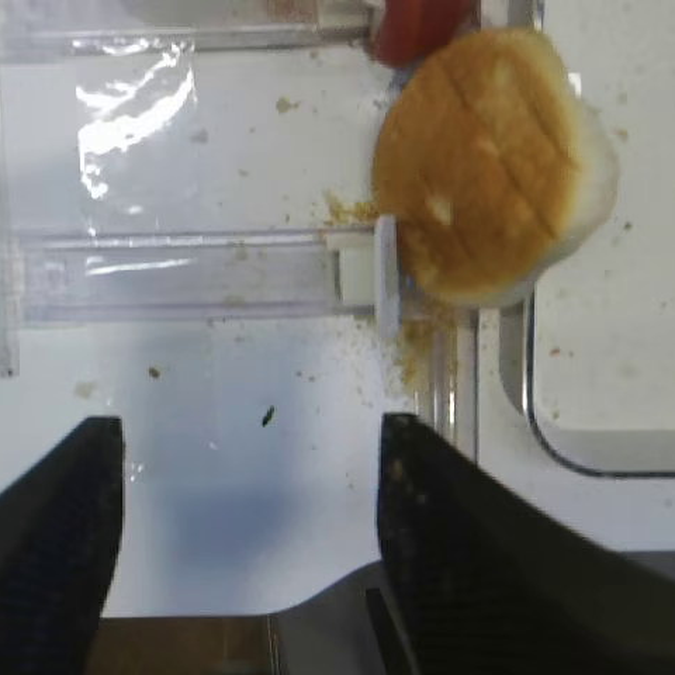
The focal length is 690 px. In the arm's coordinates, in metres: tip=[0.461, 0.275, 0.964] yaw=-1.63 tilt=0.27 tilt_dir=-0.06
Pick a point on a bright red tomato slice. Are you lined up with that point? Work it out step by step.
Bright red tomato slice: at (418, 27)
Going straight down, the gripper lands at: (245, 336)
Offset right in the image ≈ 0.052 m
Offset up in the image ≈ 0.102 m
Image right, in the arm's axes = (cos(yaw), sin(yaw)) = (cos(-1.63), sin(-1.63)) = (-0.059, -0.998)
Image up, in the arm's axes = (-sin(yaw), cos(yaw)) = (0.998, -0.059)
Move = offset right · image right + offset up · image up = 0.052 · (-0.059, -0.998) + 0.102 · (0.998, -0.059) = (0.099, -0.058) m
Target = tip + move = (0.461, 0.275) + (0.099, -0.058) = (0.560, 0.217) m
Distance to move = √(0.099² + (-0.058)²) = 0.115 m
Lined up (within 0.02 m)? 0.115 ≥ 0.02, so no
